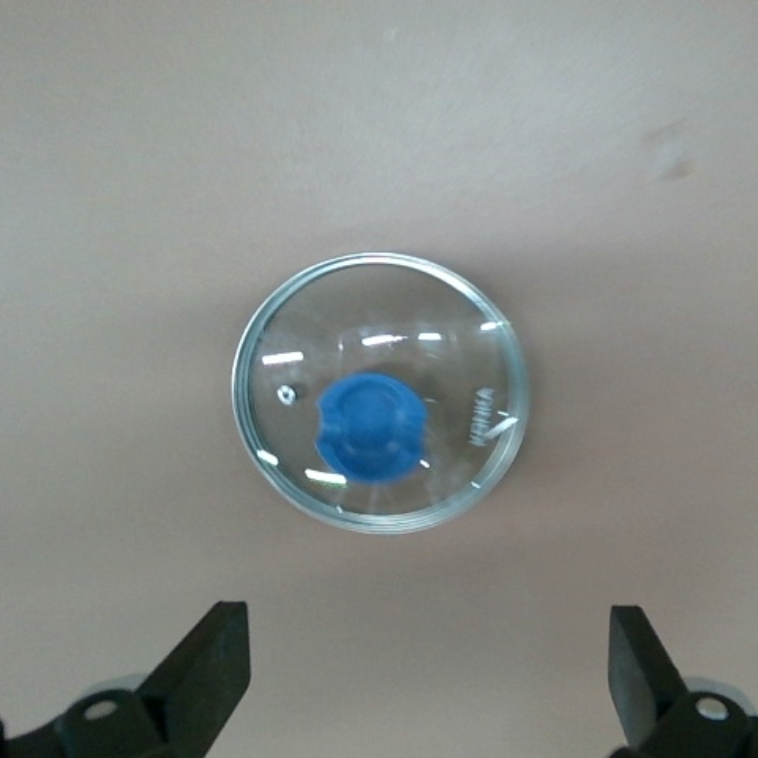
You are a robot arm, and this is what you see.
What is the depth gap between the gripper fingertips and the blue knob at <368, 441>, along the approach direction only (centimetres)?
Approx. 16.7 centimetres.

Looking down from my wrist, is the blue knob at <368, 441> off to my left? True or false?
true

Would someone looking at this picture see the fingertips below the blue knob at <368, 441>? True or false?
True.

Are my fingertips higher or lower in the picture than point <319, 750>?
Higher.

